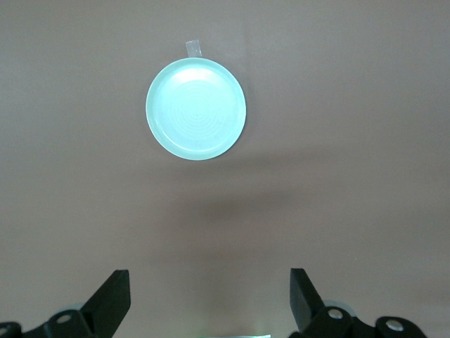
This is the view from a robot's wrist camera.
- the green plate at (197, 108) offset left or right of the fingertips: 4.6 centimetres to the left
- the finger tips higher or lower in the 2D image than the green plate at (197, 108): lower
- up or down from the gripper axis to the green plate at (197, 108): up
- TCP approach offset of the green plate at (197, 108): 35.9 centimetres
